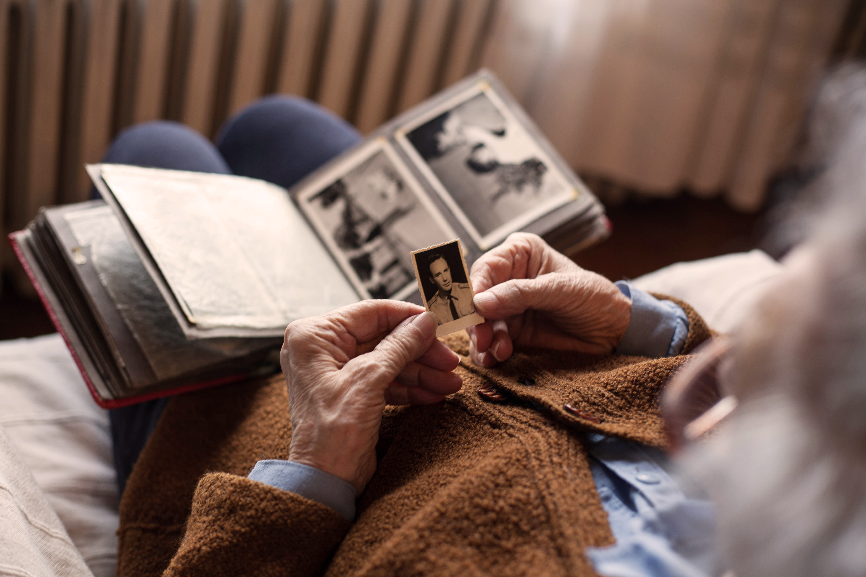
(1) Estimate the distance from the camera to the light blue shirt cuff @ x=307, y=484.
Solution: 0.490 m
